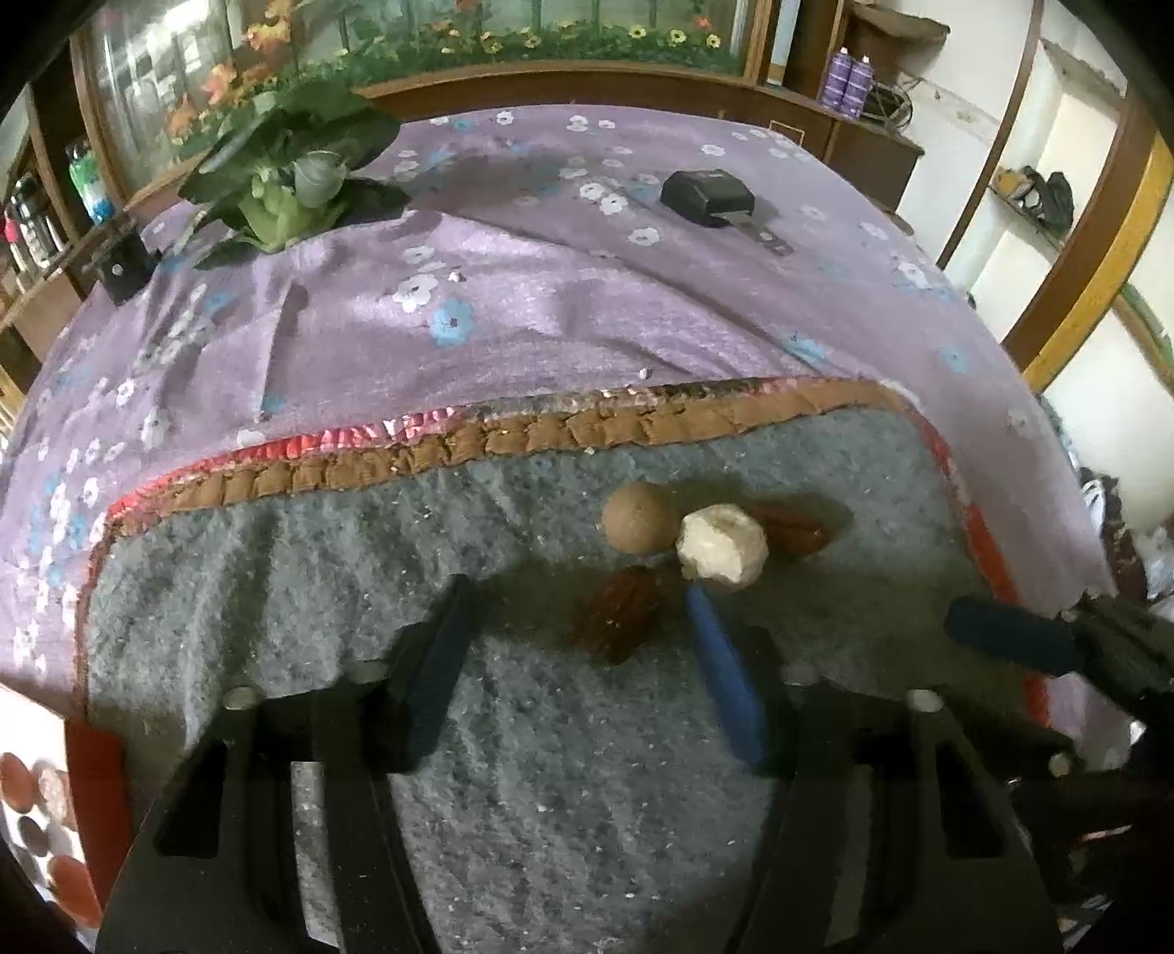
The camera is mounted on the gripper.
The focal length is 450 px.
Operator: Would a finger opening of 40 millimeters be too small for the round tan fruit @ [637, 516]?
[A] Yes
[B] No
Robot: B
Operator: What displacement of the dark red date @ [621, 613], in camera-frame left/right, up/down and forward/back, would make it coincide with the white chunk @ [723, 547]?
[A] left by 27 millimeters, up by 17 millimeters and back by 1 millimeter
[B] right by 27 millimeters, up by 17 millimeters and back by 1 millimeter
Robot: B
